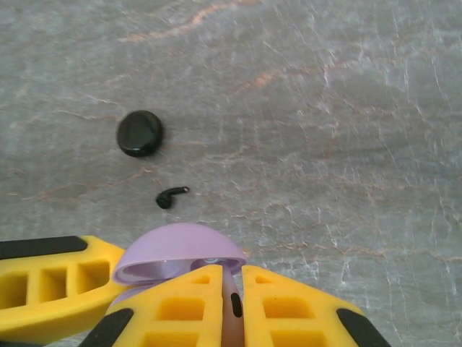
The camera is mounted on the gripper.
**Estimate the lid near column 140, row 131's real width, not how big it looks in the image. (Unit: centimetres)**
4.6 centimeters

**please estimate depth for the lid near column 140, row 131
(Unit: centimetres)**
27.9 centimeters

